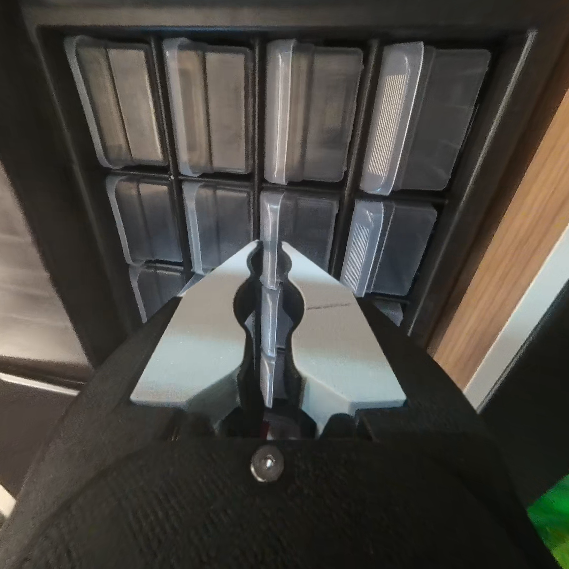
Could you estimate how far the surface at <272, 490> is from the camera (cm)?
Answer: 4.9
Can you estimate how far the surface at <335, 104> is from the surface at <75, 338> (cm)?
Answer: 19.9
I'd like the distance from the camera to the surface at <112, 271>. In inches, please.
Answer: 6.7
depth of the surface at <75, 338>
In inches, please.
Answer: 6.9
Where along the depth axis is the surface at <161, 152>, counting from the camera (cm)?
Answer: 13.5
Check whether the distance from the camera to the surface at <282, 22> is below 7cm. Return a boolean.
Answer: false
